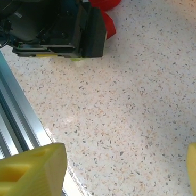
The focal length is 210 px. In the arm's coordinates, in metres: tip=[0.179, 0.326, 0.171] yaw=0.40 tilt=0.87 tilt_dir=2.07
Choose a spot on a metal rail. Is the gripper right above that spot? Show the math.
Metal rail: pixel (1, 126)
Spot straight below the gripper: (141, 160)
Gap right in the image ~ -0.183 m
Gap up in the image ~ 0.042 m
Image right, in the arm's axes = (cos(yaw), sin(yaw)) = (cos(0.40), sin(0.40)) = (0.921, 0.389)
Image up, in the arm's axes = (-sin(yaw), cos(yaw)) = (-0.389, 0.921)
Move = gap right * image right + gap up * image up = -0.183 * (0.921, 0.389) + 0.042 * (-0.389, 0.921) = (-0.185, -0.033) m
Target = tip + move = (0.179, 0.326) + (-0.185, -0.033) = (-0.006, 0.293) m
Distance to move = sqrt((-0.185)**2 + (-0.033)**2) = 0.188 m
Lined up (within 0.02 m)? 0.188 >= 0.02, so no
